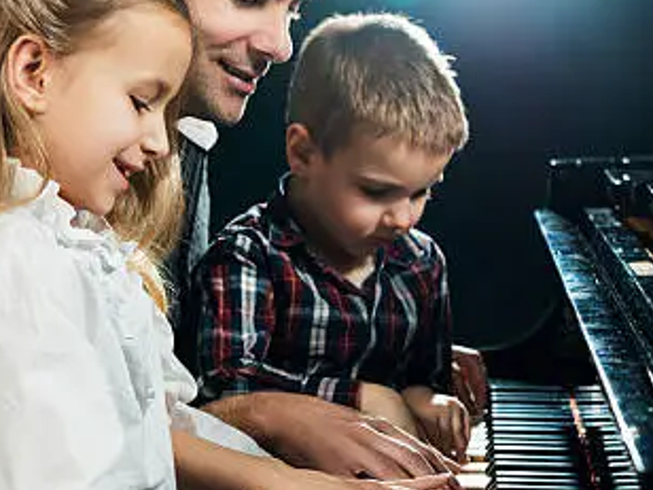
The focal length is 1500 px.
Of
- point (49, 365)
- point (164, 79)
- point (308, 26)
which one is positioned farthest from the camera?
point (308, 26)

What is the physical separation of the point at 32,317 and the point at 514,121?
2.21 metres

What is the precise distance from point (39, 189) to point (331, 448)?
0.62 m

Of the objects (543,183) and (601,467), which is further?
(543,183)

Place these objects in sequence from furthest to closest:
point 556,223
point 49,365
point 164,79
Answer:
point 556,223, point 164,79, point 49,365

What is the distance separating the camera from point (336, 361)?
8.81 ft

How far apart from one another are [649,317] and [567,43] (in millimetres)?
1994

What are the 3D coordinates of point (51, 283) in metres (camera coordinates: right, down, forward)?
(-0.29, 0.04, 1.58)

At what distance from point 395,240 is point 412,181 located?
0.54 ft

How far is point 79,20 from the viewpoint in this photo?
1.80m

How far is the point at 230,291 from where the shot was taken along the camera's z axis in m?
2.57

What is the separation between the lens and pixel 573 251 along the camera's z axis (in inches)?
92.5

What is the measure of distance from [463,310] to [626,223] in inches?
52.9

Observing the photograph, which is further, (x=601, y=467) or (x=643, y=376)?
(x=601, y=467)

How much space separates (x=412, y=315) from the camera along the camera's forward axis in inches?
107

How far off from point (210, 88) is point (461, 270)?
1046mm

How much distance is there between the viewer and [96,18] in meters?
1.80

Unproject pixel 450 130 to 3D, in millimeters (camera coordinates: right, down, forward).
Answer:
(220, -204, 2711)

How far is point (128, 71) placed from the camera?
70.5 inches

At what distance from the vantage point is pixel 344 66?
9.22 ft

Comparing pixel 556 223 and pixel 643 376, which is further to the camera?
pixel 556 223

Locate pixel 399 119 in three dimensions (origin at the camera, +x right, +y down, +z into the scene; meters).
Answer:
(0.13, -0.22, 2.69)

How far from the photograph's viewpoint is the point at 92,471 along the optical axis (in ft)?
4.93
